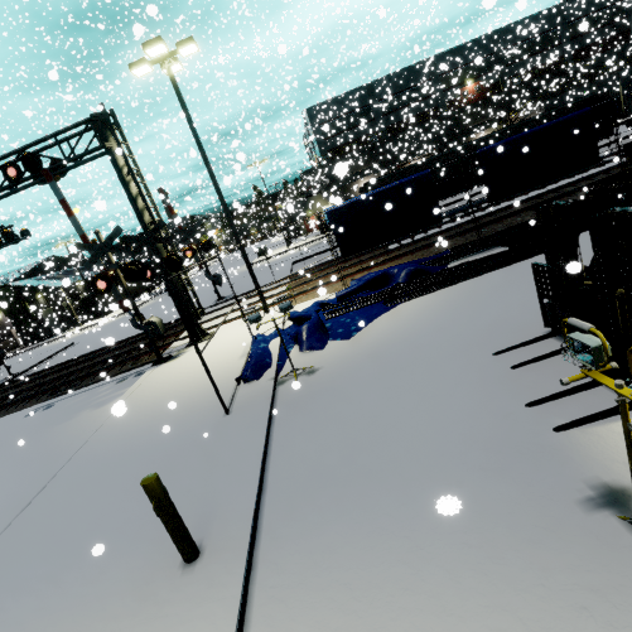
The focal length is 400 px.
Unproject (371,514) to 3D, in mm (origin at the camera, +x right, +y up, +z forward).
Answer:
(625, -2270, 4570)

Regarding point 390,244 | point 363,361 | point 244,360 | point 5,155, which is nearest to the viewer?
point 363,361

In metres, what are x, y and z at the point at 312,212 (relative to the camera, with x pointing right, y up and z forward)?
(-0.74, 16.02, 63.56)

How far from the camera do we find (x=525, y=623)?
3037 millimetres

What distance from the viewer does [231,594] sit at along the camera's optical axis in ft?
13.0

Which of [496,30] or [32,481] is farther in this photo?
[496,30]

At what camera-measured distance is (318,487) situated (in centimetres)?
533

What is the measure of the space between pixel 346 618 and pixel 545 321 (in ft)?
19.2

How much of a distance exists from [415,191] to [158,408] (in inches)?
445

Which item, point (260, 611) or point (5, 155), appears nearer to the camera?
point (260, 611)

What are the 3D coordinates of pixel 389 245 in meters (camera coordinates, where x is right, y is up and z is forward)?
(3.76, 3.65, 21.39)

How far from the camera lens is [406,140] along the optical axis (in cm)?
5414

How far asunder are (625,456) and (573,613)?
1893mm

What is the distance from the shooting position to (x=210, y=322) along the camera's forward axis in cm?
1941

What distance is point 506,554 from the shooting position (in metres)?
3.61

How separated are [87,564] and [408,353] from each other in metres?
6.43

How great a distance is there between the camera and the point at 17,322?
1925 inches

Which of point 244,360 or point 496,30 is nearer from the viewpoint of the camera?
point 244,360

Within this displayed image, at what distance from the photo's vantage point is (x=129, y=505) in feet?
20.5

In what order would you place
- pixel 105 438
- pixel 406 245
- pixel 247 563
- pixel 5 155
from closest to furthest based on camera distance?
pixel 247 563 → pixel 105 438 → pixel 5 155 → pixel 406 245

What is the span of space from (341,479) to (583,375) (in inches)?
124

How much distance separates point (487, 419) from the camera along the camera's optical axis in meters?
5.51

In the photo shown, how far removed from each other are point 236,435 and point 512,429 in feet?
14.8
